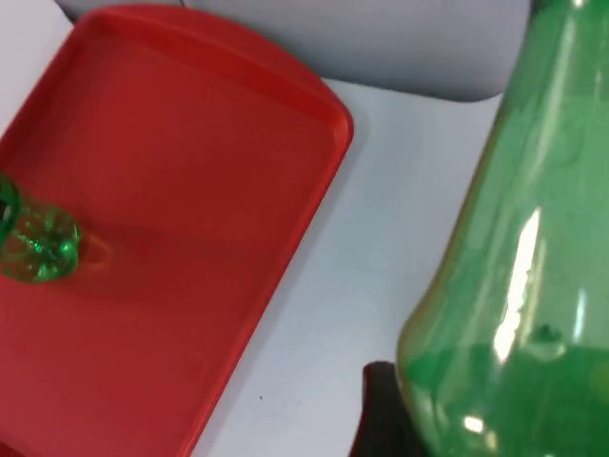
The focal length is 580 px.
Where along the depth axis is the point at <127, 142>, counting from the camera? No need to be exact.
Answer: about 48 centimetres
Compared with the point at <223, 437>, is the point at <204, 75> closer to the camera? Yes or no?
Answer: no
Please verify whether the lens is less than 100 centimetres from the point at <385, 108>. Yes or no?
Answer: yes
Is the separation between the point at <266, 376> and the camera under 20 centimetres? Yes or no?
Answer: no
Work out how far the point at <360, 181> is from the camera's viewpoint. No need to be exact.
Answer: about 45 centimetres
